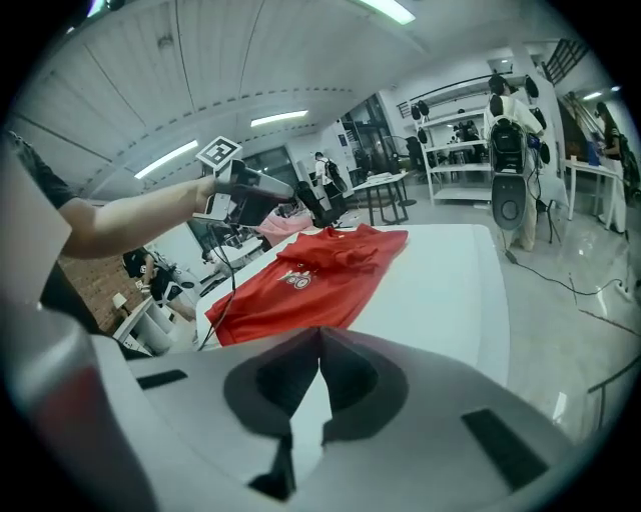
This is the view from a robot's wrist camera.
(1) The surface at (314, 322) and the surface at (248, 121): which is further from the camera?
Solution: the surface at (248, 121)
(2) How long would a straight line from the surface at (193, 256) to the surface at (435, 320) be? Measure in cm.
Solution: about 475.5 cm
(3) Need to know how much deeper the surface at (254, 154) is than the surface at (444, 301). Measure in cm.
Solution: about 368.1 cm
